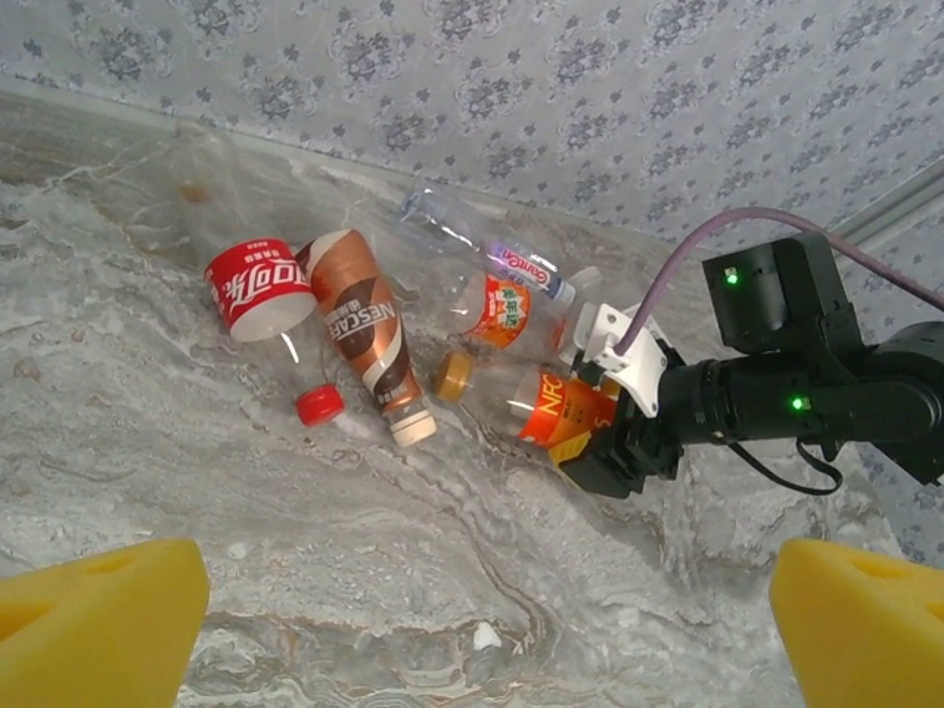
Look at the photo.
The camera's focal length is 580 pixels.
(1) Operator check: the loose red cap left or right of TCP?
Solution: left
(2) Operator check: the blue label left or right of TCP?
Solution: right
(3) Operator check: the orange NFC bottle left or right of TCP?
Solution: right
